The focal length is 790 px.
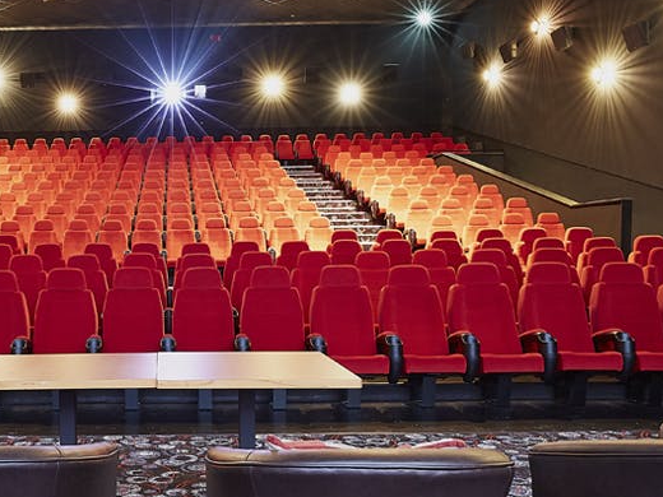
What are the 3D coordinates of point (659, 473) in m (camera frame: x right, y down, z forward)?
(0.58, 0.41, 1.59)

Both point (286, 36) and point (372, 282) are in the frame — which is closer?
point (372, 282)

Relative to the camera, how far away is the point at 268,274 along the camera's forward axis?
4.37 metres

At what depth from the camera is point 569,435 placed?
3.92 metres

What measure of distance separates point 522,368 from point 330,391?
105 cm

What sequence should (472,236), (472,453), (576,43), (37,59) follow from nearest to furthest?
(472,453)
(472,236)
(576,43)
(37,59)

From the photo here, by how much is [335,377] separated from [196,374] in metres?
0.42

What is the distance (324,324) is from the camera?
426 centimetres

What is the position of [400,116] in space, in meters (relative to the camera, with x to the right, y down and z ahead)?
(1.16, -2.41, 15.32)

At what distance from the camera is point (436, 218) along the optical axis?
26.0 feet

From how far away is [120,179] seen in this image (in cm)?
1018

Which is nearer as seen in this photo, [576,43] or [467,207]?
[467,207]

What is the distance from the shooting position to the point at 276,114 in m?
14.9

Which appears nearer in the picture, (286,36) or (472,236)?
(472,236)

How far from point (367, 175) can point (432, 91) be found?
5.16 metres

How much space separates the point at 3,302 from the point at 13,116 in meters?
11.0

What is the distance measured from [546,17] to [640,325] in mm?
7927

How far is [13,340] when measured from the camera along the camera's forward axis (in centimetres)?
378

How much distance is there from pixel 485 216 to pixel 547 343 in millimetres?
4035

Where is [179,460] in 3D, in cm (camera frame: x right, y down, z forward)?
(-65, 90, 326)

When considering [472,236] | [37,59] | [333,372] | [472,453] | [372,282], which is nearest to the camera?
[472,453]

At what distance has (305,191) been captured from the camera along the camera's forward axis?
10.8 metres

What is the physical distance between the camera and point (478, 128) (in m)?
13.9
